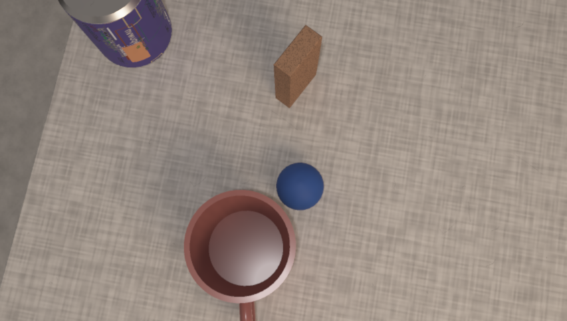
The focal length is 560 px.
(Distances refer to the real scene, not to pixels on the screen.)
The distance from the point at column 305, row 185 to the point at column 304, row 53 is 11.2cm.
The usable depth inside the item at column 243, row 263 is 7.0cm.
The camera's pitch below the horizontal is 80°.
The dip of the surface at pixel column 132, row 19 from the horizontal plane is 90°.
